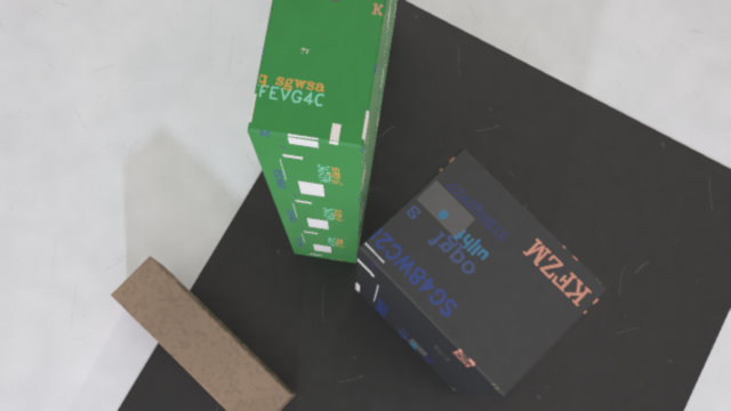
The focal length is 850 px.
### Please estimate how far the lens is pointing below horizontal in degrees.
77

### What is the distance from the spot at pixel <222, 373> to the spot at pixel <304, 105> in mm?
211

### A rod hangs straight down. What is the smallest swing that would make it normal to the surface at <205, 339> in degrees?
0

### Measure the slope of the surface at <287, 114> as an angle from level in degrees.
0

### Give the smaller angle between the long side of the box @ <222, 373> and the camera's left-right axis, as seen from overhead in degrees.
43

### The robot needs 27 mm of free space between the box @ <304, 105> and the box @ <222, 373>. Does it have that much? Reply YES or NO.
YES

